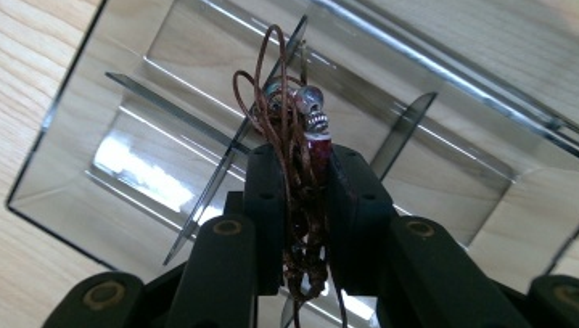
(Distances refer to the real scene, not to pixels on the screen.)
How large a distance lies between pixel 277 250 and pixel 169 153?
0.107 meters

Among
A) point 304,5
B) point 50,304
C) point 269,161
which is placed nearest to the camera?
point 269,161

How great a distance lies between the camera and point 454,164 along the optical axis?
0.165 m

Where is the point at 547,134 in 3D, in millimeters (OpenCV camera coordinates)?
(86, -10, 121)

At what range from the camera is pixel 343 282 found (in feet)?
0.272

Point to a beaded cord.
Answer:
[295, 119]

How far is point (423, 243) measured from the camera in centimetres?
6.8

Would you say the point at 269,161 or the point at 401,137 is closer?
the point at 269,161

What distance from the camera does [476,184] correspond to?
0.545 feet

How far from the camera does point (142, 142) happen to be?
16.7 centimetres

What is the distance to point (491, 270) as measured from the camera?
0.172m

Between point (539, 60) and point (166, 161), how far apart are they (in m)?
0.177

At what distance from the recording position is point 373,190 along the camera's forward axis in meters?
0.080

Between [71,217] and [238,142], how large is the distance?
97mm

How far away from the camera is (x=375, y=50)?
0.157 metres

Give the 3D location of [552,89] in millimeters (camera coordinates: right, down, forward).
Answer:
(118, -34, 161)

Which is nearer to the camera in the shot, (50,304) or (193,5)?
(193,5)

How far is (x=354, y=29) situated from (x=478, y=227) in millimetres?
109
